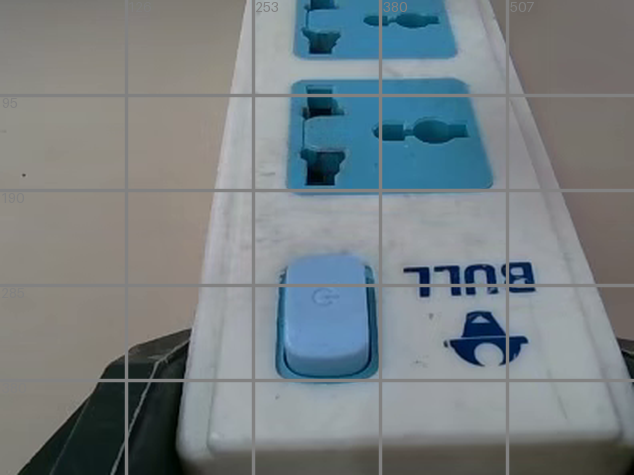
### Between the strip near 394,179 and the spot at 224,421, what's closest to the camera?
The spot at 224,421

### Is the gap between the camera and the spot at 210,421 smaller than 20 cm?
Yep

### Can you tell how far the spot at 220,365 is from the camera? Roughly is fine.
Around 7 cm

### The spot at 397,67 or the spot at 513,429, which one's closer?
The spot at 513,429

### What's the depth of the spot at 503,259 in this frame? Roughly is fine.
Around 8 cm

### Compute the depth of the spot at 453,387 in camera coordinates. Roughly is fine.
Around 7 cm

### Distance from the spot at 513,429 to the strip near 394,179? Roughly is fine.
Around 4 cm

